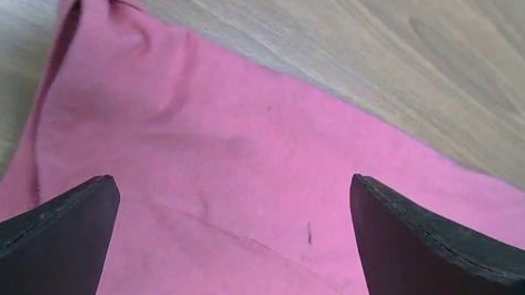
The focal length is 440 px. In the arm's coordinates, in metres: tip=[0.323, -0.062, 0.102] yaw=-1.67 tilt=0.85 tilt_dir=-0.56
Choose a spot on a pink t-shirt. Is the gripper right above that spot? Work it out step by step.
Pink t-shirt: at (233, 294)
Where the gripper would land: (161, 145)
Gap right in the image ≈ 0.043 m
Gap up in the image ≈ -0.096 m
Image right, in the arm's axes = (cos(yaw), sin(yaw)) = (cos(-1.67), sin(-1.67)) = (-0.099, -0.995)
Image up, in the arm's axes = (-sin(yaw), cos(yaw)) = (0.995, -0.099)
Move = gap right · image right + gap up · image up = 0.043 · (-0.099, -0.995) + (-0.096) · (0.995, -0.099) = (-0.100, -0.033) m
Goal = tip + move = (0.323, -0.062) + (-0.100, -0.033) = (0.223, -0.095) m
Distance to move = √((-0.100)² + (-0.033)²) = 0.105 m
Lined up (within 0.02 m)? 0.105 ≥ 0.02, so no
